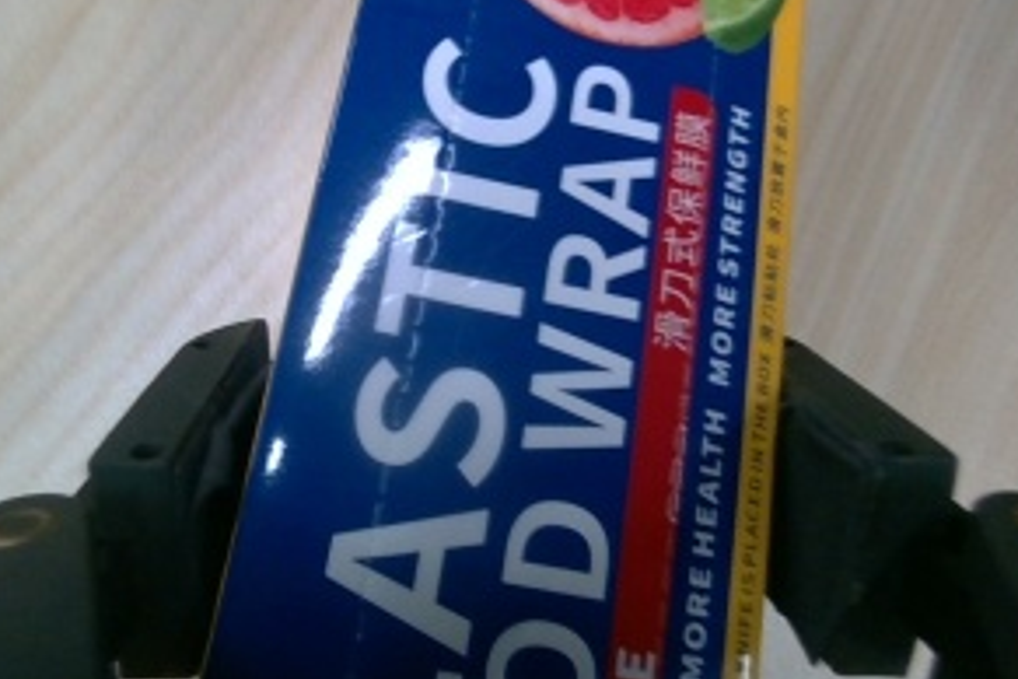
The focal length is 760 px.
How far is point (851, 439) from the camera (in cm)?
7.1
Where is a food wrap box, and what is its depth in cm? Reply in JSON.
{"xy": [491, 589], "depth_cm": 7.2}
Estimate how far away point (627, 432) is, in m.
0.076
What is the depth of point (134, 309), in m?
0.119
